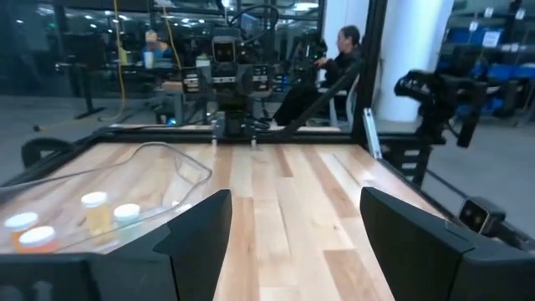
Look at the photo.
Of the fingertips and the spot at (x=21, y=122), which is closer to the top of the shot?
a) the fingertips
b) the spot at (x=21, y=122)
b
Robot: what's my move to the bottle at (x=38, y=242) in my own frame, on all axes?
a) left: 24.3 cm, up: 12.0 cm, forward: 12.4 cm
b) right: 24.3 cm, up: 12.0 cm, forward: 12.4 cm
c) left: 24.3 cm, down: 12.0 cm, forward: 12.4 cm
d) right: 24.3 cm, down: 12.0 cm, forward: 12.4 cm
c
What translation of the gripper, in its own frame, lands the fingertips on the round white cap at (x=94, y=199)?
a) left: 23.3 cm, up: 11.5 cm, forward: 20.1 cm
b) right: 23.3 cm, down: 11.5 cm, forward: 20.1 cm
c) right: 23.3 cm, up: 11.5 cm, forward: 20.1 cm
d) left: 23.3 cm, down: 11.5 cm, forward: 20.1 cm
d
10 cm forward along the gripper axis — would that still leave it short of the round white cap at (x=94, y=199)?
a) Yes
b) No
a
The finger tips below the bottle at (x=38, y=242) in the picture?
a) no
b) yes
a
